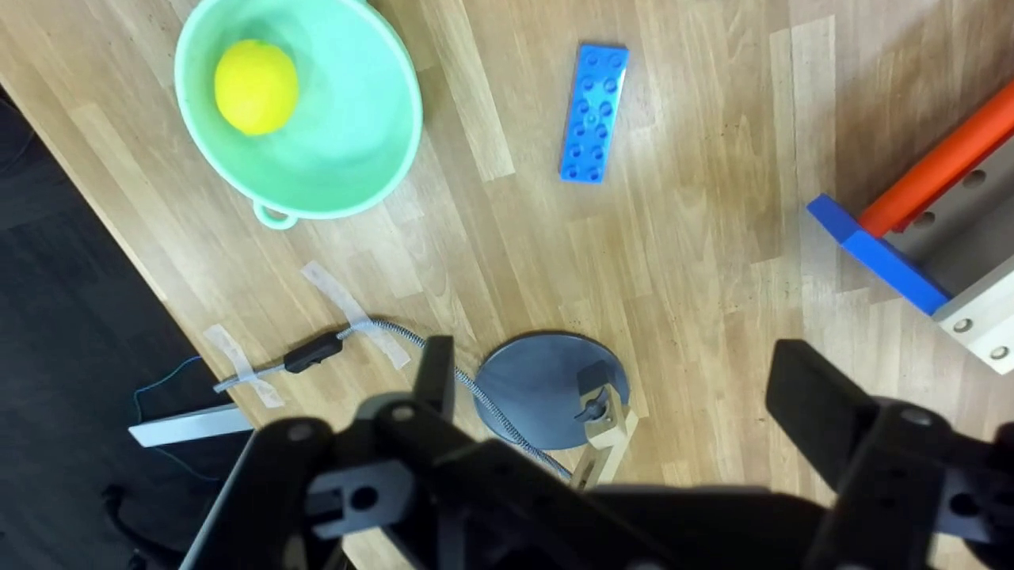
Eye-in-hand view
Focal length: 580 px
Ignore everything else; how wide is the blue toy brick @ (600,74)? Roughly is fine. 3 centimeters
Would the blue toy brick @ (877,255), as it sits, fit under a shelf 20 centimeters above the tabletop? Yes
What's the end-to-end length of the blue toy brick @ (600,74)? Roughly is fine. 9 centimeters
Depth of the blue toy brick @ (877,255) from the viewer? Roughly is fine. 36 centimeters
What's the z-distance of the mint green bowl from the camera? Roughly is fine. 43 centimeters
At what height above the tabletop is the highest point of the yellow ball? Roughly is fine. 5 centimeters
